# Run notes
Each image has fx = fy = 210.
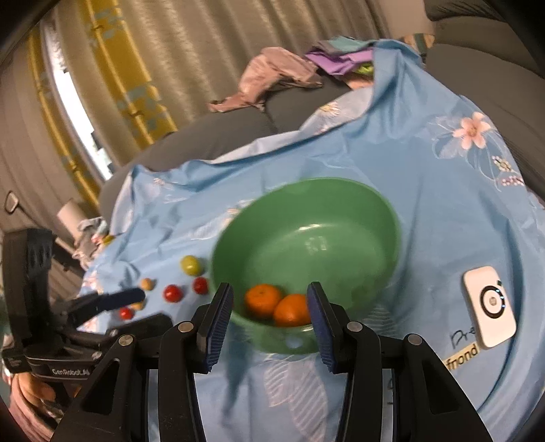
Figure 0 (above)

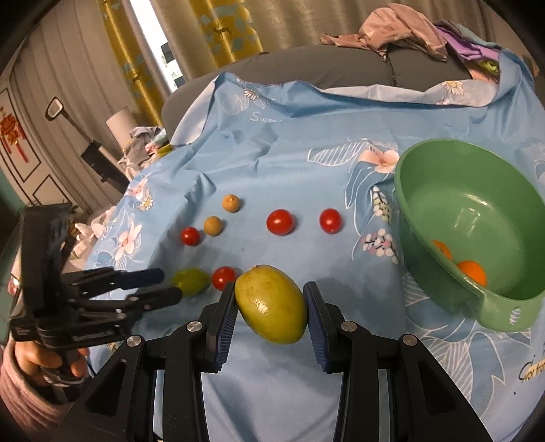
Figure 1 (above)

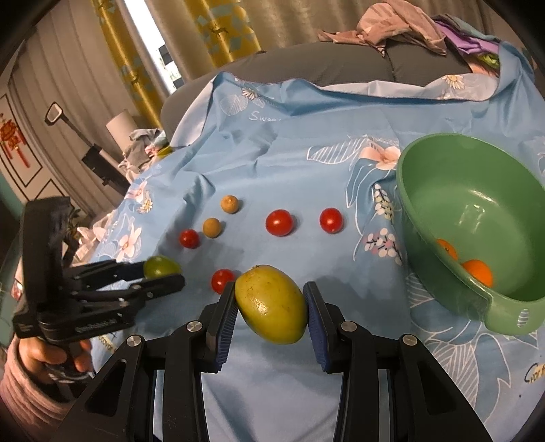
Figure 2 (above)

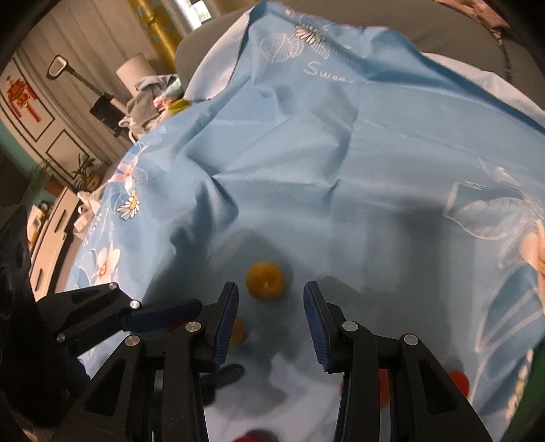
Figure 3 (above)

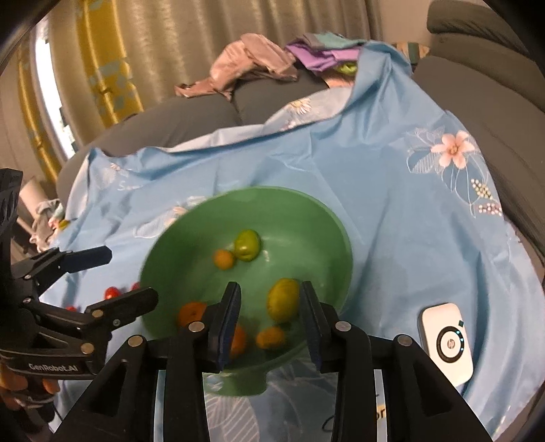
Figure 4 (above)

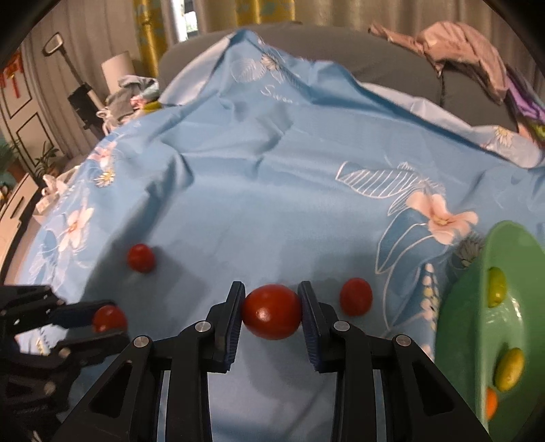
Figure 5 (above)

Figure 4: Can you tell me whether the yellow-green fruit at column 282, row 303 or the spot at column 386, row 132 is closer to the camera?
yellow-green fruit at column 282, row 303
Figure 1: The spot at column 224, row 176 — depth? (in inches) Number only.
13.9
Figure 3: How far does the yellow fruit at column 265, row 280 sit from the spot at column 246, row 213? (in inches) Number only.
3.0
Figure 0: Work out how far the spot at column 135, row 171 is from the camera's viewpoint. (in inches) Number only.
23.2
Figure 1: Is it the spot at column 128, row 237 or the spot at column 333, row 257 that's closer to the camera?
spot at column 333, row 257
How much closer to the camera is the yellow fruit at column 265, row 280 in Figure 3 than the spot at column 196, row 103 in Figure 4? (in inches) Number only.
14.5
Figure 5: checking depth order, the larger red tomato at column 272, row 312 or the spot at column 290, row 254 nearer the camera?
larger red tomato at column 272, row 312
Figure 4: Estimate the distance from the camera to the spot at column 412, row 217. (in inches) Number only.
11.0
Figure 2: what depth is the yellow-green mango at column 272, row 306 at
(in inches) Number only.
3.7
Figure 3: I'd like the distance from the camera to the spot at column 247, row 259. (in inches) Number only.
6.5
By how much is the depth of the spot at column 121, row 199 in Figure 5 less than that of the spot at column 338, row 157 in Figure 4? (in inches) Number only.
8.0
